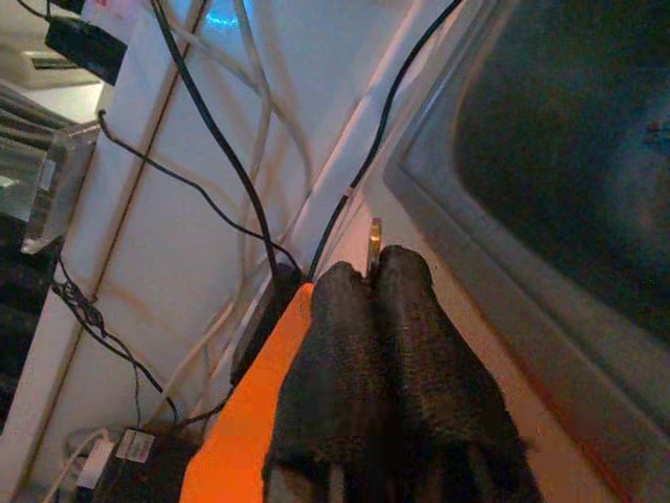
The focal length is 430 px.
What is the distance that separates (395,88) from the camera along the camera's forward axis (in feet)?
1.299

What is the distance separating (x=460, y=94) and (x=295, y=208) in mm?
205

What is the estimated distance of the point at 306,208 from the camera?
446 mm

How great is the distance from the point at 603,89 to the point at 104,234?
0.458 meters

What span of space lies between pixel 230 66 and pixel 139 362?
35.6cm

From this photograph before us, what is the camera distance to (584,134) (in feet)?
1.062

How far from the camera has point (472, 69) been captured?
1.016 ft

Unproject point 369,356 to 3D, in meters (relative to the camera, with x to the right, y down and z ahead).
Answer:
(0.004, 0.016, 0.064)

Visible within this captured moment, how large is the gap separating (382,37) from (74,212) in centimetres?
33.4

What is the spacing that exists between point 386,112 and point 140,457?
47.5 cm

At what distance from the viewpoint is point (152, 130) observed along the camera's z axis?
38.2 centimetres

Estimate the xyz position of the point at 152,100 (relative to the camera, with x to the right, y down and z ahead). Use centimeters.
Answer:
(-16.2, -13.0, 36.5)

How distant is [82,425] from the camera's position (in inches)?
21.80

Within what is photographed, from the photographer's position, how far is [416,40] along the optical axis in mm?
379

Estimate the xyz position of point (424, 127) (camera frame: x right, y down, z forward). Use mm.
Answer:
(67, -97, 334)

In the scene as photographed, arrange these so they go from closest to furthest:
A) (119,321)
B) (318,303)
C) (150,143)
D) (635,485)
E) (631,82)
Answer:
(318,303) < (635,485) < (631,82) < (150,143) < (119,321)

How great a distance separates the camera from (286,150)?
0.420 metres

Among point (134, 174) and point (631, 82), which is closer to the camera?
point (631, 82)

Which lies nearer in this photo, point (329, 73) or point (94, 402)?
point (329, 73)

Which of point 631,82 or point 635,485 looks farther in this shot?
point 631,82

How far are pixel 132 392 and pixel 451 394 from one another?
56.5cm

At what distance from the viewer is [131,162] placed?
0.389 m

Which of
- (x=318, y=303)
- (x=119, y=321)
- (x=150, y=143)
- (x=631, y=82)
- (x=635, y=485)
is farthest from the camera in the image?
(x=119, y=321)
